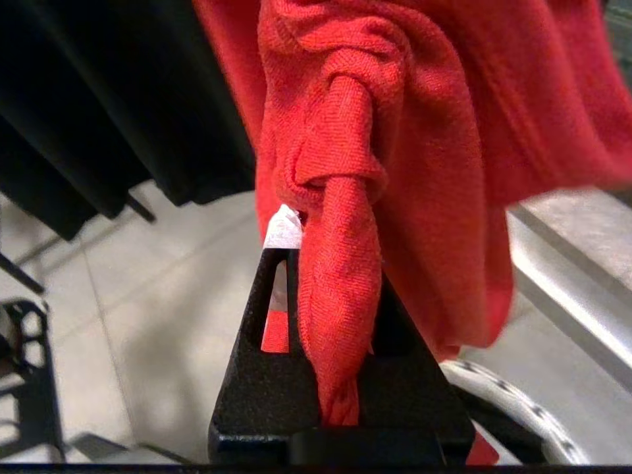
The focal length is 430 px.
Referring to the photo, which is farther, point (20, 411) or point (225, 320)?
point (225, 320)

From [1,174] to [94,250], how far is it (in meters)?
0.836

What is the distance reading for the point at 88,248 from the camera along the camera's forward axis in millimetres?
1202

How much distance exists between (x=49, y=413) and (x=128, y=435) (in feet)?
1.550

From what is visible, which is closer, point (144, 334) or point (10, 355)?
point (10, 355)

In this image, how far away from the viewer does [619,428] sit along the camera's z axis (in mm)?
693

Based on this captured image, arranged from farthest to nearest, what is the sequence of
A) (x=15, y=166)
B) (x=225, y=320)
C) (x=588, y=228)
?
(x=225, y=320)
(x=588, y=228)
(x=15, y=166)

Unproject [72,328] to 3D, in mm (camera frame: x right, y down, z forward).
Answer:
(-644, 242, 1067)

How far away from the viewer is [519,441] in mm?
458

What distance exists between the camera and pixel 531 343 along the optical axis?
77.9 centimetres

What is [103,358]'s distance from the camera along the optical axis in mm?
993

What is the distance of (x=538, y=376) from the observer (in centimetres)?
75.2

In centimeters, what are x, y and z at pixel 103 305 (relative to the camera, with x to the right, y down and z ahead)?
(-56.0, 18.1, 107.6)

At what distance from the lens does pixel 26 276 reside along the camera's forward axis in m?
1.149

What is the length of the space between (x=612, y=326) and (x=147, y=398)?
2.867 feet

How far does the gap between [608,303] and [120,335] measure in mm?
985

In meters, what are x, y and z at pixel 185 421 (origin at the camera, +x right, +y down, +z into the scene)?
(-0.272, 0.382, 0.862)

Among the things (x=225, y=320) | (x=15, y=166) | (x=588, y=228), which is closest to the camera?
(x=15, y=166)

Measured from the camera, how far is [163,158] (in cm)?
42.8

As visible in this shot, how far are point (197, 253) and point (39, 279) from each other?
1.758 feet

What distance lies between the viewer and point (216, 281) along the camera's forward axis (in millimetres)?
1021

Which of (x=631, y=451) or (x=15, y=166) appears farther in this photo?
(x=631, y=451)

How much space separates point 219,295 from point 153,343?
19.2 cm
